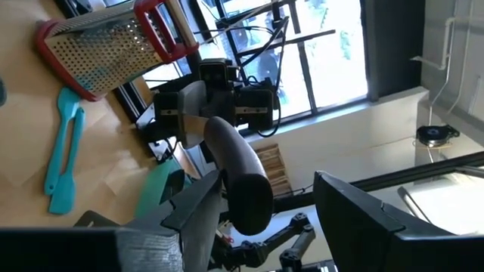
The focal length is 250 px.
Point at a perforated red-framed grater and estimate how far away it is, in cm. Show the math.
Location: (102, 49)
Endpoints: (53, 70), (160, 16)
Apparent size = sqrt((160 - 53)^2 + (70 - 16)^2) = 120 px
Physical size: about 21.9 cm
Distance = focal length * physical size / apparent size = 250 * 21.9 / 120 = 45.6 cm
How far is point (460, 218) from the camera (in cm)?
280.2
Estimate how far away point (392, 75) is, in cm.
334.1
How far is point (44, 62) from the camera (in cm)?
43.4
